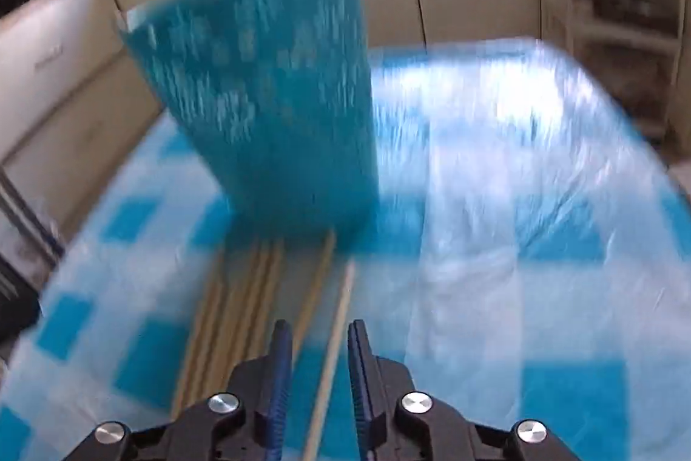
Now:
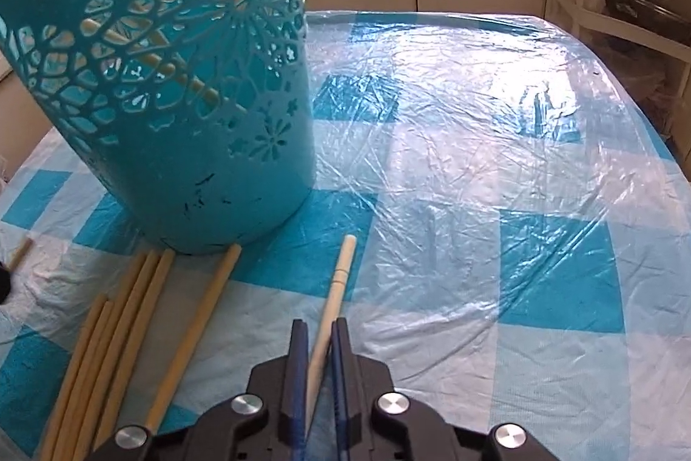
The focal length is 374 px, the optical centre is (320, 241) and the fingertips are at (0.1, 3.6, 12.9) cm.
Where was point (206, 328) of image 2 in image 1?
[319, 297]
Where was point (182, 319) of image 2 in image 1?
[301, 292]
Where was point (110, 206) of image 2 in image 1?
[222, 212]
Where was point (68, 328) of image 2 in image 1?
[189, 312]
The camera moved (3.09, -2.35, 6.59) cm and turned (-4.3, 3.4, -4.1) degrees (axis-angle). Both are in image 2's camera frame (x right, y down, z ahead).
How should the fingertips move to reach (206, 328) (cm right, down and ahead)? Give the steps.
In image 1: (319, 297)
Lens distortion: too large to triangulate
Depth ≈ 13.9 cm
Right of the camera ≈ -4.5 cm
Down from the camera ≈ 3.4 cm
From the fingertips = (right, down, depth) - fingertips = (-4.5, 3.4, 13.9) - (0.1, 3.6, 12.9) = (-4.6, -0.2, 1.0) cm
Between the fingers? maybe
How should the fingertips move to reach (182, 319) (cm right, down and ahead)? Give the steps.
In image 1: (301, 292)
Lens distortion: too large to triangulate
Depth ≈ 14.3 cm
Right of the camera ≈ -5.6 cm
Down from the camera ≈ 3.2 cm
From the fingertips = (right, down, depth) - fingertips = (-5.6, 3.2, 14.3) - (0.1, 3.6, 12.9) = (-5.7, -0.4, 1.4) cm
Between the fingers? no
